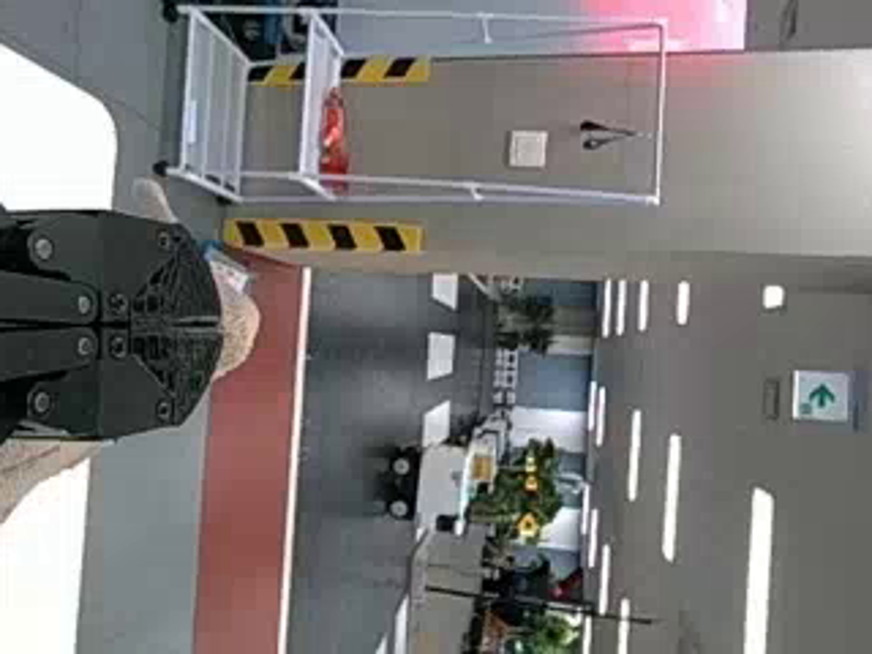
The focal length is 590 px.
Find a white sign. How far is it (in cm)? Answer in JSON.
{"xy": [821, 404], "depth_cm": 267.5}
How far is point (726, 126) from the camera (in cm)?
193.6
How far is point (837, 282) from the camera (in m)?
2.287
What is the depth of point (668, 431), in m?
6.415
